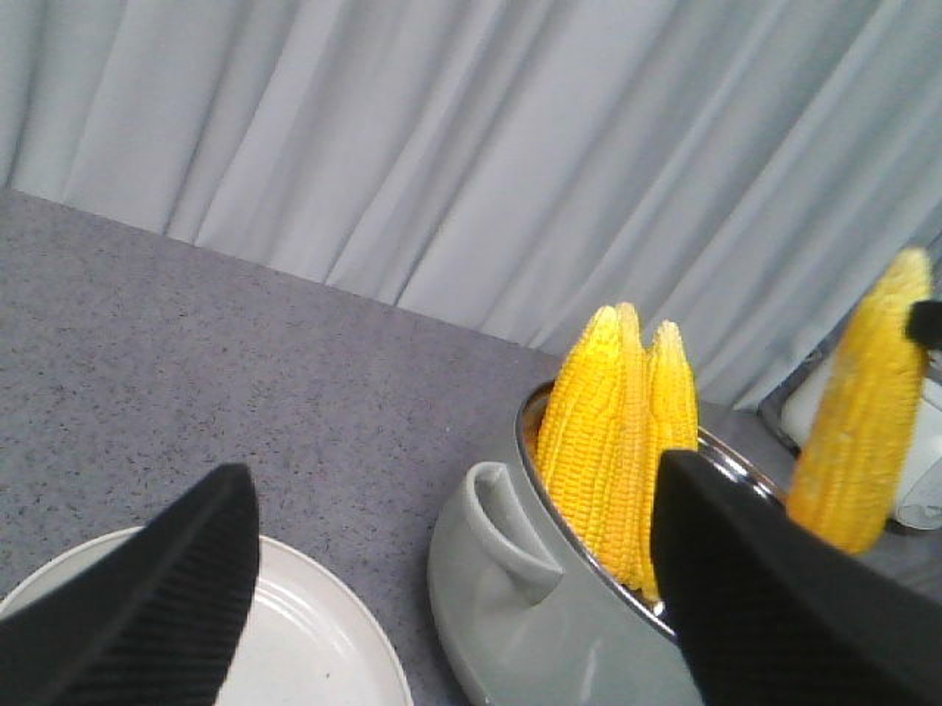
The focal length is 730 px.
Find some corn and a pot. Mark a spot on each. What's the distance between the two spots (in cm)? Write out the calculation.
Corn: pixel (580, 430), depth ~ 41.7 cm
Pot: pixel (540, 628), depth ~ 35.7 cm
Gap across the image ~ 9.2 cm
Depth gap = 41.7 - 35.7 = 6.0 cm
Distance = sqrt(gap across the image**2 + depth gap**2) = sqrt(9.2**2 + 6.0**2) = 11.0 cm
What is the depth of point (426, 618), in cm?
44.8
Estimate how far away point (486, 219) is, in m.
0.759
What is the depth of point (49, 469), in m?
0.412
